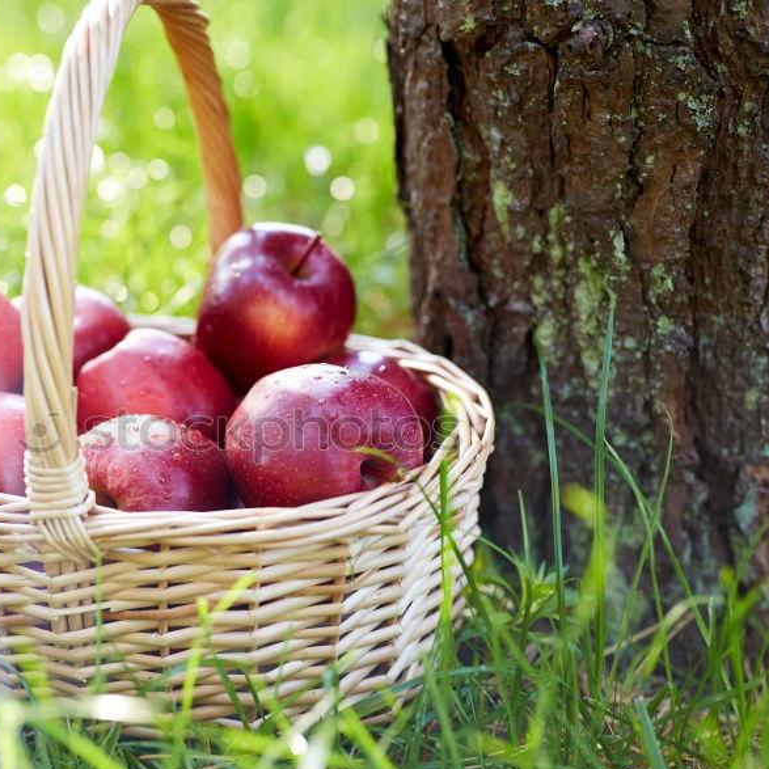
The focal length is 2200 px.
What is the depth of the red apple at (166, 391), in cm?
96.3
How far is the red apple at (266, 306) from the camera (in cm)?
98.6
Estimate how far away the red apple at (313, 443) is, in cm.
89.8
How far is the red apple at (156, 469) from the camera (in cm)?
90.8
